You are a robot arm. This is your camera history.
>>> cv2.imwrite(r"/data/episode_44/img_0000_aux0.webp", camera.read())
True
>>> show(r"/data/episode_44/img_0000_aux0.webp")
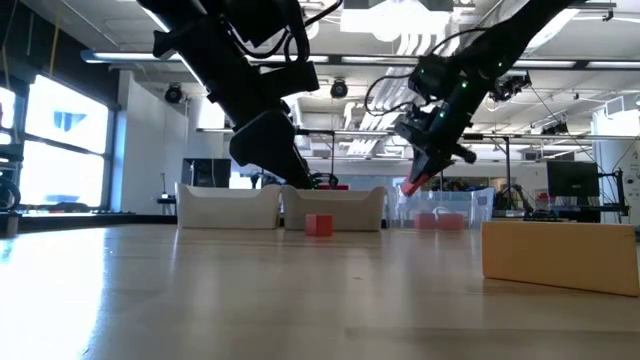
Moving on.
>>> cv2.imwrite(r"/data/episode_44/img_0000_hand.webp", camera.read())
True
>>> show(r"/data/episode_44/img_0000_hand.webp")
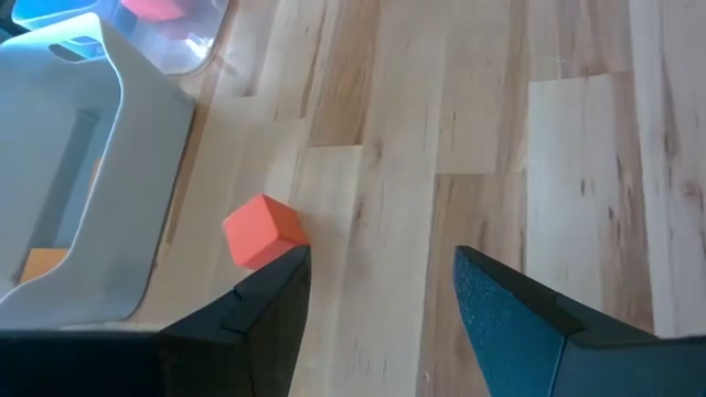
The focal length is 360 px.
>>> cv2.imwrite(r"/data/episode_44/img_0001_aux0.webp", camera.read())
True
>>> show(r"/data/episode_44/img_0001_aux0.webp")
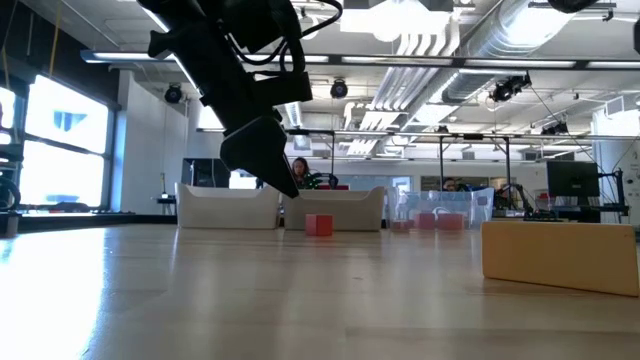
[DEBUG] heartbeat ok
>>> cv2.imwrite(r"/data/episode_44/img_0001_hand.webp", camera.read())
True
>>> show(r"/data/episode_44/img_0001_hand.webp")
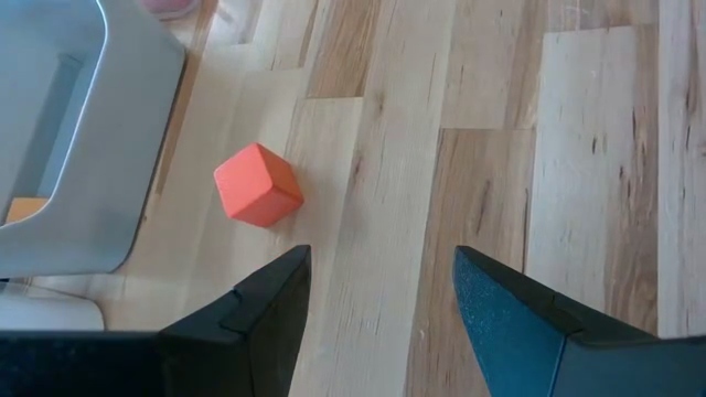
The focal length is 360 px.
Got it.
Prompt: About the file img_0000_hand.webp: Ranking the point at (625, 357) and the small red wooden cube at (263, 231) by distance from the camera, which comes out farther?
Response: the small red wooden cube at (263, 231)

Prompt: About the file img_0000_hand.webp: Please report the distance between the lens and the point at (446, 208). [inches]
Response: 7.2 in

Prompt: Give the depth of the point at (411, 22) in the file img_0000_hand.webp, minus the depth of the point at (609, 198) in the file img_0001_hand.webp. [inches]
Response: 3.2 in

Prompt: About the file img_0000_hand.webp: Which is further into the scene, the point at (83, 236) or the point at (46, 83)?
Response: the point at (46, 83)

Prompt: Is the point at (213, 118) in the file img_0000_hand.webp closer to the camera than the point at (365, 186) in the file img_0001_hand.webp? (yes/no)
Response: no

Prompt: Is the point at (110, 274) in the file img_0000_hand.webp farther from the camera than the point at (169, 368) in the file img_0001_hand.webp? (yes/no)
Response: yes

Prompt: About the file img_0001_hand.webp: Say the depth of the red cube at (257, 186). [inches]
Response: 6.9 in

